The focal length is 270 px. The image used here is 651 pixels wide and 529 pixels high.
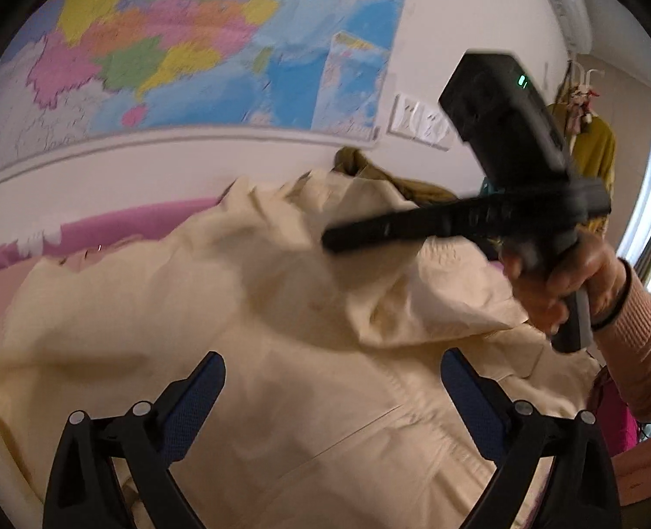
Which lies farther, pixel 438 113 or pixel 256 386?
pixel 438 113

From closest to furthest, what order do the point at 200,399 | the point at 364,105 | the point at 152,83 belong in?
the point at 200,399 < the point at 152,83 < the point at 364,105

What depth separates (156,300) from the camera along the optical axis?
7.28 inches

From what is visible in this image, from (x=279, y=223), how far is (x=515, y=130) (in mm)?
303

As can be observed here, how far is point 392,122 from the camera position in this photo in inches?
17.99

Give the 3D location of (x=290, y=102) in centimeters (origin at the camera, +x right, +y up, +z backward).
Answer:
(-5.4, 24.3, -34.3)

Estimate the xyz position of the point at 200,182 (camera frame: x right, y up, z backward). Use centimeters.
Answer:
(-18.0, 12.0, -34.0)

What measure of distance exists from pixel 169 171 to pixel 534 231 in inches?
15.39

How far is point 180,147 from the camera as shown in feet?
0.972

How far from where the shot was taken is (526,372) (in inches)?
8.27

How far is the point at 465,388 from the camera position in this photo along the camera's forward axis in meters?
0.076

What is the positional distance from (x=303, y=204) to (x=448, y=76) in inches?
18.53

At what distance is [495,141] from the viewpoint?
121 mm

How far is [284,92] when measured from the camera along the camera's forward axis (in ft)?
1.075

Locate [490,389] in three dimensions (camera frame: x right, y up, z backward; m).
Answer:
(0.054, -0.040, -0.068)

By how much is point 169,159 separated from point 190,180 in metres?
0.045

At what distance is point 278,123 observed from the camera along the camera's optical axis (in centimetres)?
35.4

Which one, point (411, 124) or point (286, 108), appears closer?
point (286, 108)

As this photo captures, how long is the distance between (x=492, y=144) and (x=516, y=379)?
22.4 centimetres

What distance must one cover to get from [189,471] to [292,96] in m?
0.438

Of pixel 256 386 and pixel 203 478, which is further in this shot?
pixel 256 386

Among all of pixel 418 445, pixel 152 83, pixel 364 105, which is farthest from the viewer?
pixel 364 105

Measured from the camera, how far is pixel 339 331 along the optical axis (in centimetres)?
21.6
